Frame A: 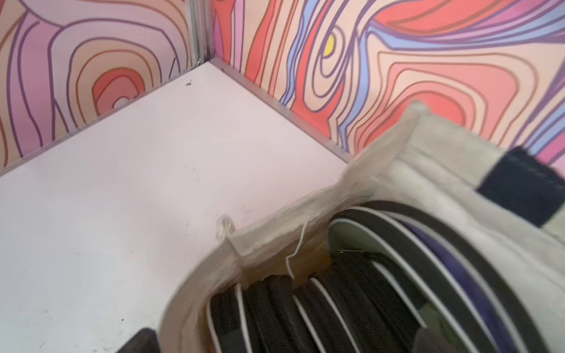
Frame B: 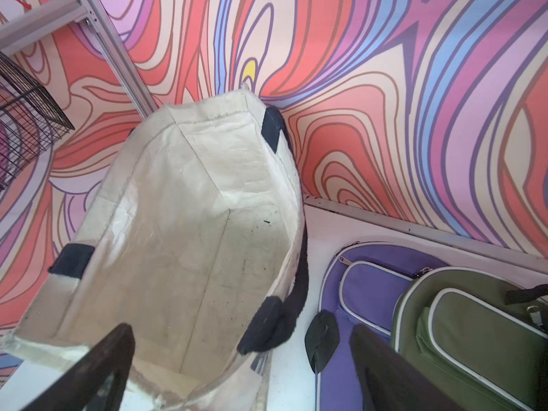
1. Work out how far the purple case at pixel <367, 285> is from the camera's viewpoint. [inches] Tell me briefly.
Approximately 13.8 in.
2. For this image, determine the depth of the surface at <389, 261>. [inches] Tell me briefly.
Depth: 14.5 in.
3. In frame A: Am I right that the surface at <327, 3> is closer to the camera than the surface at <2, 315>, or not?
no
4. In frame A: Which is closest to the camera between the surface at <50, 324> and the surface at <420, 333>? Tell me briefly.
That's the surface at <420, 333>.
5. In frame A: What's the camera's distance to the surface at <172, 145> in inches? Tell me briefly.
Looks like 18.3 in.
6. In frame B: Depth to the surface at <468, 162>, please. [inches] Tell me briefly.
Roughly 13.3 in from the viewpoint.
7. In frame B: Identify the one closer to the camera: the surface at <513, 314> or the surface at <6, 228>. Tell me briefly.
The surface at <513, 314>, by the look of it.
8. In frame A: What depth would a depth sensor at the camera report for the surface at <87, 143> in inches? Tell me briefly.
Looks like 17.4 in.
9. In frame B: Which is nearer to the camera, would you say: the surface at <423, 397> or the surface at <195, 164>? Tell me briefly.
The surface at <423, 397> is nearer.
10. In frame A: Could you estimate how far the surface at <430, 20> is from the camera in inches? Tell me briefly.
13.5 in.
